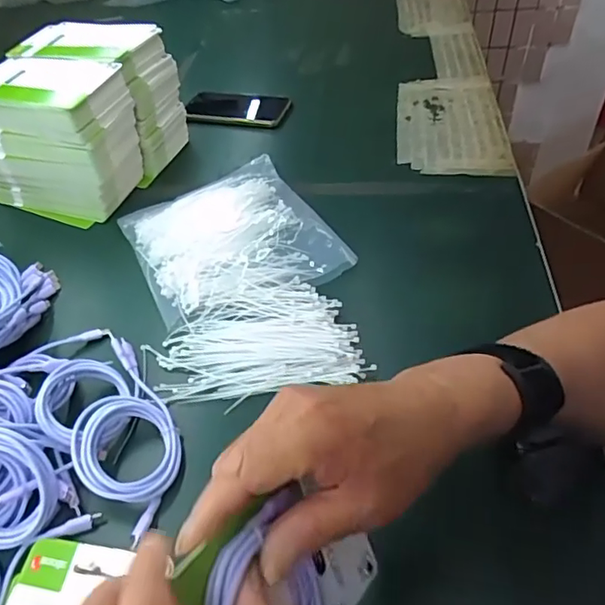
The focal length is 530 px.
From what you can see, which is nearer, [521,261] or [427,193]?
[521,261]

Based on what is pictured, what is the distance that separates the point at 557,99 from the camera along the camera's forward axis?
1.513 metres

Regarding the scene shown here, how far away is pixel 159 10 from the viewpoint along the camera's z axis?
1121 mm

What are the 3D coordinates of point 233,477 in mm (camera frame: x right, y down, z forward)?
(-34, 82, 262)

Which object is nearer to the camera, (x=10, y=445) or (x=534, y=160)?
(x=10, y=445)

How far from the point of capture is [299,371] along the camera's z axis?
18.44 inches

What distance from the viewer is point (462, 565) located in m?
0.447

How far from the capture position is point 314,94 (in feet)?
2.724

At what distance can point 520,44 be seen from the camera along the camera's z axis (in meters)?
1.371

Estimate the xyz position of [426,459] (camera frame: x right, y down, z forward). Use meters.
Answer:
(0.061, 0.078, 0.290)

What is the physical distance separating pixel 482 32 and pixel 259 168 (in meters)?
1.000

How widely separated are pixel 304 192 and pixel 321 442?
40.4 cm

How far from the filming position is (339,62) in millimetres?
855

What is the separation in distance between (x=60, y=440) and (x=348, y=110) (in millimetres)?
590

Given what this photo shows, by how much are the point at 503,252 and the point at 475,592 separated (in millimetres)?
295

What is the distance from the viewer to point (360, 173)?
0.669 meters

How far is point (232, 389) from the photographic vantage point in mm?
464

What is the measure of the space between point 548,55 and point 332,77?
0.851 m

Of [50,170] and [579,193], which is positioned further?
[579,193]

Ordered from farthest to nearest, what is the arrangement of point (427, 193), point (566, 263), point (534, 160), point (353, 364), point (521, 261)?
point (534, 160)
point (566, 263)
point (427, 193)
point (521, 261)
point (353, 364)

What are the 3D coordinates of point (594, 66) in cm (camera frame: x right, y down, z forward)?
(76.0, -62.5, 144.4)

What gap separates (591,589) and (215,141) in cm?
61.8

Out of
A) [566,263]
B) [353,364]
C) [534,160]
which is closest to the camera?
[353,364]
